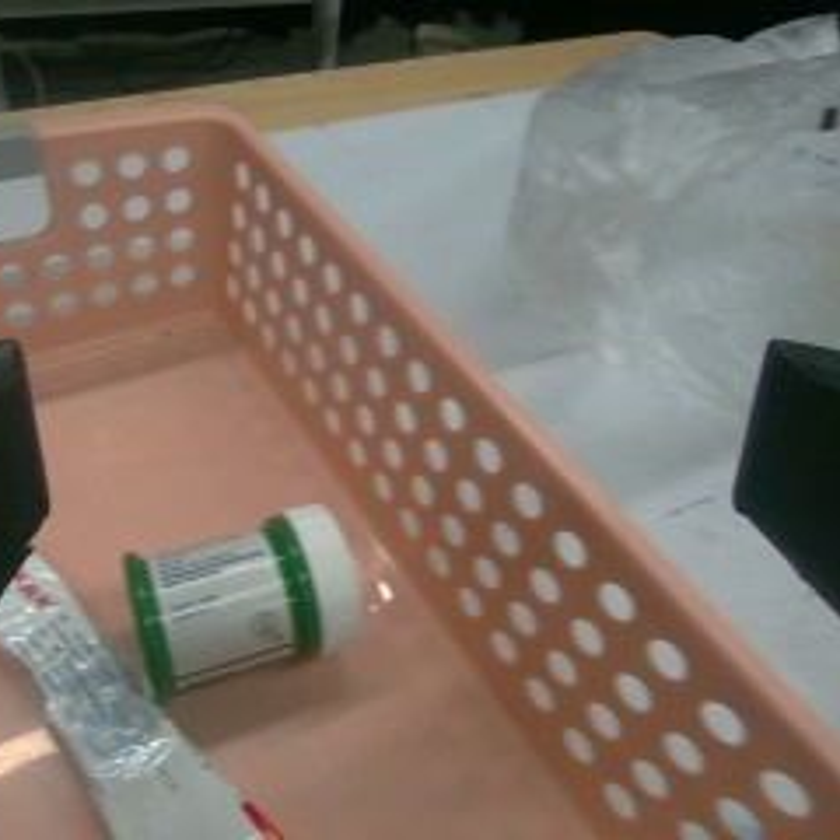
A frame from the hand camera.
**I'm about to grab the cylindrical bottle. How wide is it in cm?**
3.1

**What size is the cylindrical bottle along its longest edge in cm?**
5.4

